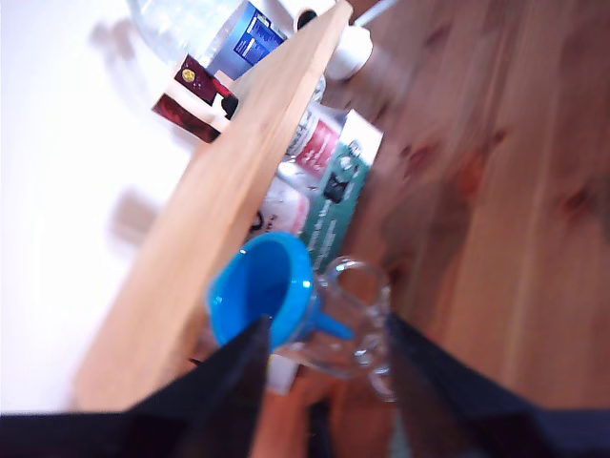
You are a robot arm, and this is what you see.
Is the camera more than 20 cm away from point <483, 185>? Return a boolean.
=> True
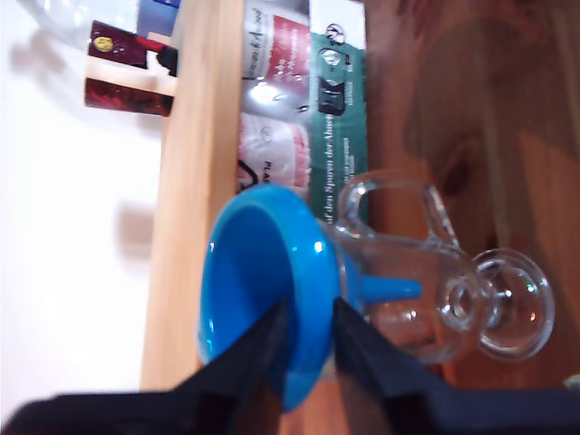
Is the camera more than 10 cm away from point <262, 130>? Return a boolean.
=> True
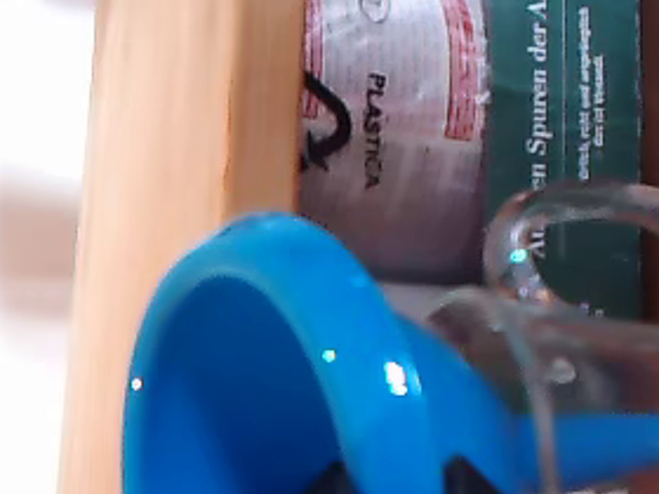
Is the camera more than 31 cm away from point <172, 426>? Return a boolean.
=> False
